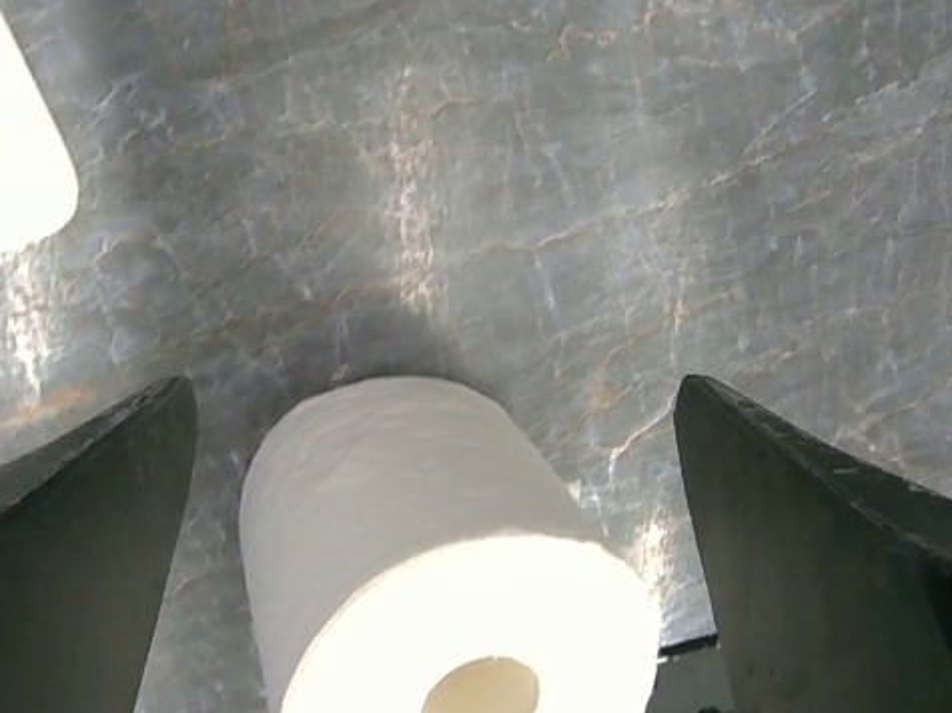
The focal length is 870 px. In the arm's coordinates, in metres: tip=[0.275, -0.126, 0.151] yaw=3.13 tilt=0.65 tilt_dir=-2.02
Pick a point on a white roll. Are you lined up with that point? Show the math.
White roll: pixel (453, 615)
Where the gripper would land, going straight down: (300, 219)
Offset right in the image ≈ 0.019 m
Offset up in the image ≈ -0.083 m
Image right, in the arm's axes = (cos(yaw), sin(yaw)) = (cos(3.13), sin(3.13)) = (-1.000, 0.012)
Image up, in the arm's axes = (-sin(yaw), cos(yaw)) = (-0.012, -1.000)
Move = offset right × image right + offset up × image up = 0.019 × (-1.000, 0.012) + (-0.083) × (-0.012, -1.000) = (-0.018, 0.083) m
Target = tip + move = (0.275, -0.126) + (-0.018, 0.083) = (0.257, -0.043) m
Length of the move = √((-0.018)² + 0.083²) = 0.085 m
Lined up (within 0.02 m)? 0.085 ≥ 0.02, so no
